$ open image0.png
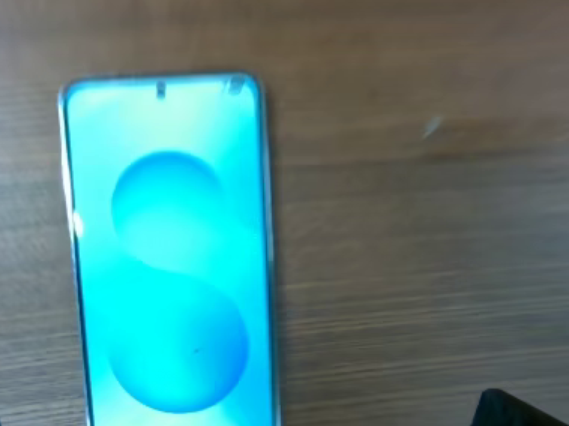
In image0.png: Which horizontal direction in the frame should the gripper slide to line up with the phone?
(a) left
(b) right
(a) left

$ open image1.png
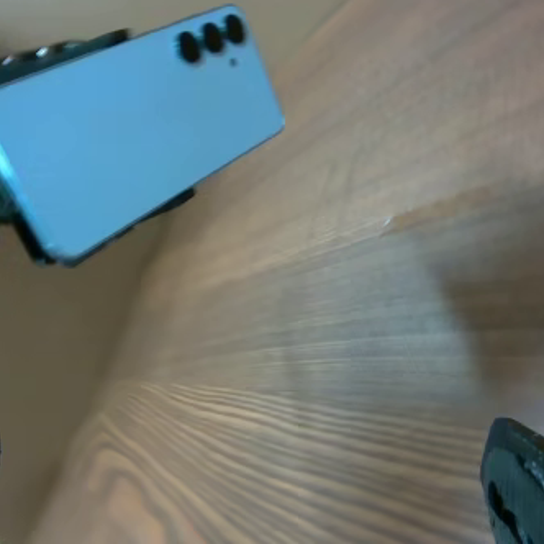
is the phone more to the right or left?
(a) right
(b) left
(b) left

